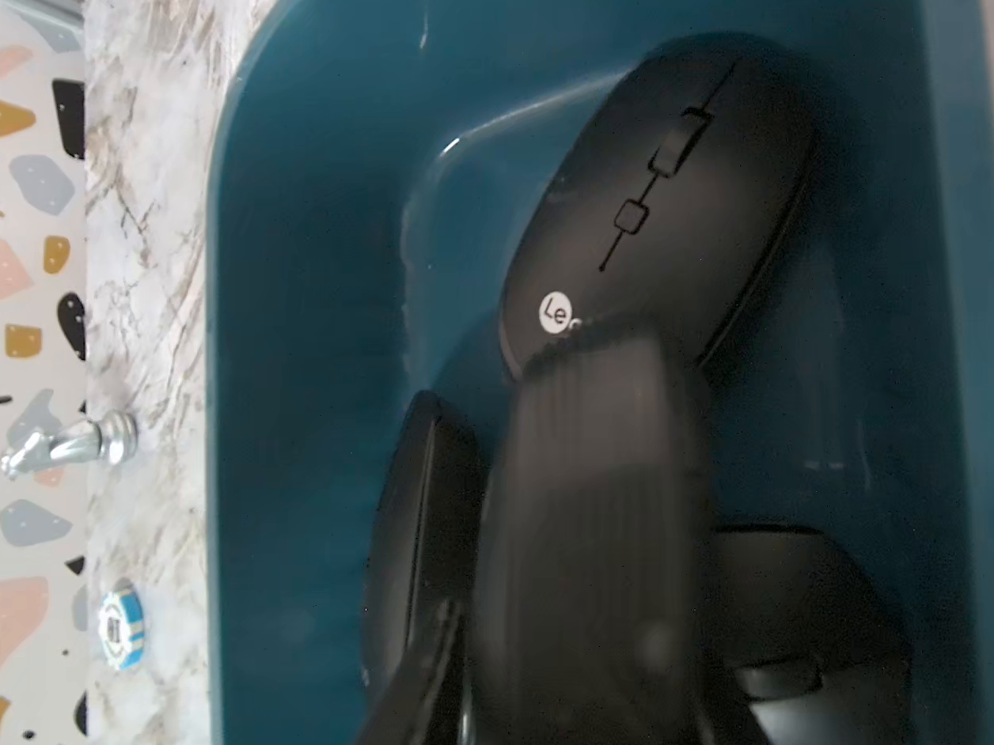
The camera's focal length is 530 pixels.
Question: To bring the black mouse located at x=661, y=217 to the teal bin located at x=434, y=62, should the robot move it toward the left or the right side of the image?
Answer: left

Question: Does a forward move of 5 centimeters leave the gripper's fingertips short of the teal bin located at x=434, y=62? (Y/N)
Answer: Y

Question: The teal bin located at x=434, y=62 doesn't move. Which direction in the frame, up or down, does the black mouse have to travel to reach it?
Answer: up

